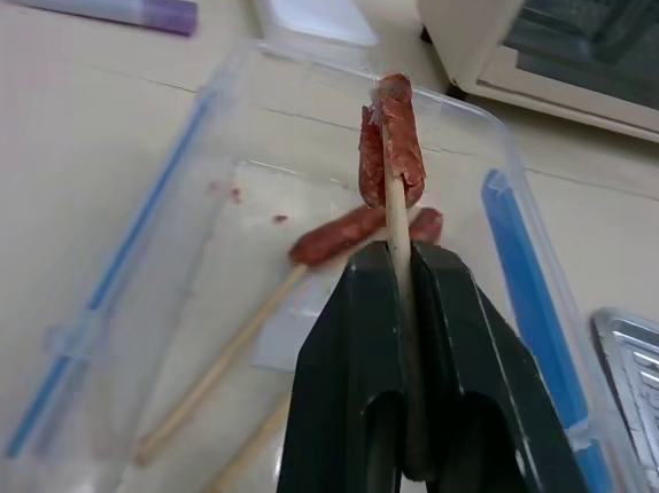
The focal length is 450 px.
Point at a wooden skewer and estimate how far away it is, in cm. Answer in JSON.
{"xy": [154, 441], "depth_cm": 13.6}
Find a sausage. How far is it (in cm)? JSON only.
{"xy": [388, 112], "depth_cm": 12.8}
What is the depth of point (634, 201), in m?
0.361
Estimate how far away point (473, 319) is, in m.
0.068
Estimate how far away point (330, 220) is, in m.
0.220
